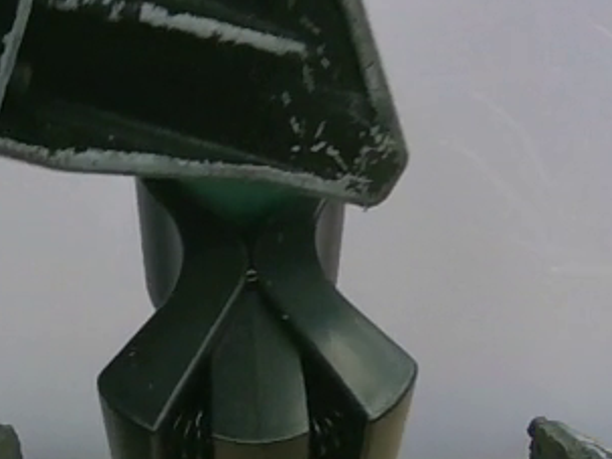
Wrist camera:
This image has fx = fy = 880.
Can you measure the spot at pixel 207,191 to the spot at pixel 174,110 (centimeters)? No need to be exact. Roughly 3 cm
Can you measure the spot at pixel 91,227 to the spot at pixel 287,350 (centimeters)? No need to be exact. Roughly 37 cm
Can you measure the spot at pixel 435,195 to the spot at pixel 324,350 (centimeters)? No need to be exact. Roughly 38 cm
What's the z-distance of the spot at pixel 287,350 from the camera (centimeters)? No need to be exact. Roughly 15 cm
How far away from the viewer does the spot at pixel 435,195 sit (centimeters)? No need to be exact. Roughly 52 cm
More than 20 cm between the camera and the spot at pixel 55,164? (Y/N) N
